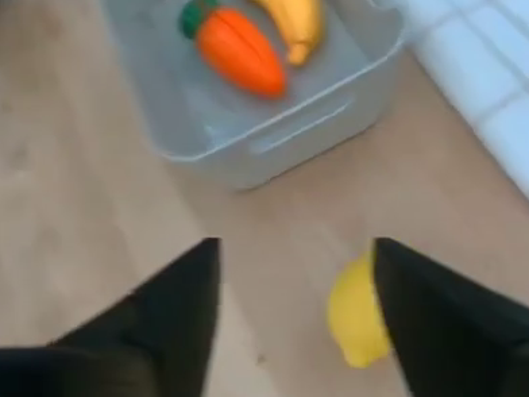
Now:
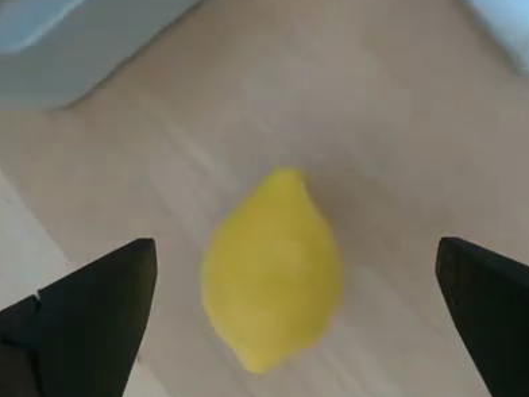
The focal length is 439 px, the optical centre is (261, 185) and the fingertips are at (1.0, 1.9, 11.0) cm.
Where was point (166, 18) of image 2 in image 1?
[322, 150]
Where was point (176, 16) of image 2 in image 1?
[322, 151]
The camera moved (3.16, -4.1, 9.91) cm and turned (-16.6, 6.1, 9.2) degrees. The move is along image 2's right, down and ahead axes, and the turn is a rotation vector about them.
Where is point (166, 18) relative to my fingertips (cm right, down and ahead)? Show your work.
Match in image 1: (322, 150)
Lens distortion: small
Without the rotation = (322, 150) rotated by (16.6, -6.1, -9.2) degrees = (260, 10)
Disparity in x = 260 - 166 = 94 px
Pixels from centre = 260 - 261 = -1 px
Depth = (focal length × move right - pixels from centre × move ahead) / disparity = (439 × 3.16 - (-1) × 9.91) / 94 = (1387.24 - (-9.91)) / 94 = 1397.15 / 94 = 14.9 cm
Right of the camera = (x - centre x) × depth / focal length = (166 - 261) × 14.9 / 439 = -3.2 cm
Down from the camera = (y - centre y) × depth / focal length = (18 - 185) × 14.9 / 439 = -5.7 cm
Offset = (right, down, depth) - fingertips = (-3.2, -5.7, 14.9) - (1.0, 1.9, 11.0) = (-4.2, -7.6, 3.9) cm
Would closing now pinch that exact spot? no
